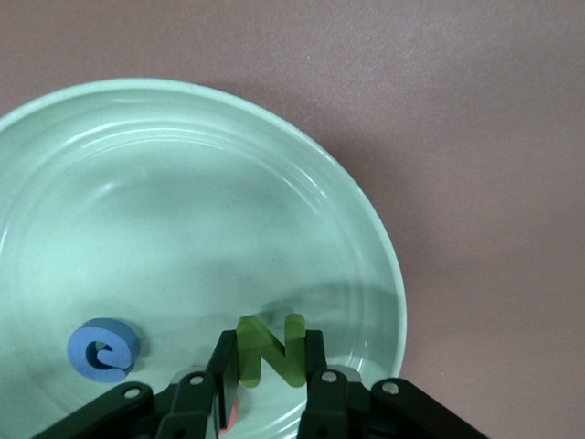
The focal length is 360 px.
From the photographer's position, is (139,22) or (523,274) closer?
(139,22)

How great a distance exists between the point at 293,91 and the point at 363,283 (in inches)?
3.37

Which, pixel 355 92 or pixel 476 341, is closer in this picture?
pixel 355 92

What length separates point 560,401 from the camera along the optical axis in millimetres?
179

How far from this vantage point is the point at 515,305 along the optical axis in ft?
0.55

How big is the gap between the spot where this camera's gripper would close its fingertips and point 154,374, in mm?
63

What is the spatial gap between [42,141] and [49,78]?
2.9cm

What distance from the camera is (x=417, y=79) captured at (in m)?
0.14

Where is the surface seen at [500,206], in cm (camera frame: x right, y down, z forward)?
(9.0, -0.6, 15.4)

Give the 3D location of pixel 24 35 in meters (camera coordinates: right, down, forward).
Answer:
(-0.108, -0.074, 0.140)

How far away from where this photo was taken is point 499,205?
0.15m

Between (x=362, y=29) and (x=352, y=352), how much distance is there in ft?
0.45

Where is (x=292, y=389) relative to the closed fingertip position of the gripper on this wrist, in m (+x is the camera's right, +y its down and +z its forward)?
(0.010, 0.024, 0.012)

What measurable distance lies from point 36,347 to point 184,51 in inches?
6.15

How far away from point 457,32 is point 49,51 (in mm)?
162

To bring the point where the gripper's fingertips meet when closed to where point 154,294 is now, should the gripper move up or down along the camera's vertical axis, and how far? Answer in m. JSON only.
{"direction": "up", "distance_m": 0.025}

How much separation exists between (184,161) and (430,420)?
126mm

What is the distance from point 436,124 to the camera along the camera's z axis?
0.478 ft

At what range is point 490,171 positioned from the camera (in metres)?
0.15

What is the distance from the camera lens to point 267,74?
0.14 meters

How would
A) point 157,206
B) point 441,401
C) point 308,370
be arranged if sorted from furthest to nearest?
point 441,401, point 157,206, point 308,370

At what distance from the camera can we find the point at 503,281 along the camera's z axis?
16.3 centimetres

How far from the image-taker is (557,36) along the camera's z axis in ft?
0.45

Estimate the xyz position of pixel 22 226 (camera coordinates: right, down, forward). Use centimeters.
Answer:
(-12.1, 0.2, 15.6)

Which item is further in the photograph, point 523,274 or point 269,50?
point 523,274

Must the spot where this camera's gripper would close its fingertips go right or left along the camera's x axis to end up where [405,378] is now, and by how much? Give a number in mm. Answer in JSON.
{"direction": "right", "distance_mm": 67}

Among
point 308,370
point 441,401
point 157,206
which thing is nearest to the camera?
point 308,370
